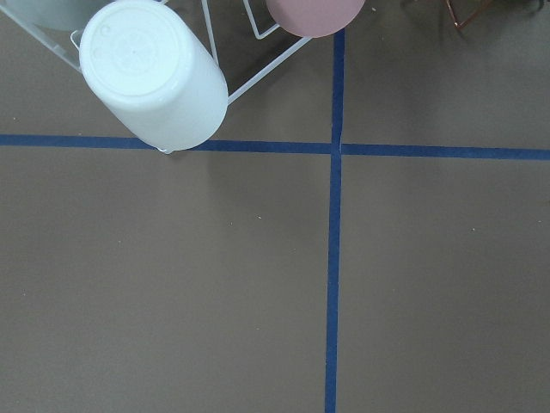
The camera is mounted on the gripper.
Prompt: Of pixel column 55, row 310 and the white cup seen at column 155, row 73, is the latter farther from the camera? Reply YES or NO.
Response: NO

Prompt: How far is pixel column 441, row 180 from where the picture was taken?
Response: 358 millimetres

Prompt: Need to know if pixel column 375, row 17 is further from the camera than pixel column 210, row 102. Reply YES or NO.
Response: YES

Prompt: Estimate how far from the lens pixel column 150, row 336 is.
Response: 354 millimetres

Prompt: Tell me how far into the scene pixel column 213, row 382 sits, measured from the camera.
Response: 354 millimetres

Prompt: What's the depth to pixel column 95, row 171?
Response: 355 millimetres

Prompt: Straight-line distance, the white cup seen at column 155, row 73 to pixel column 210, row 102?
Response: 51 millimetres

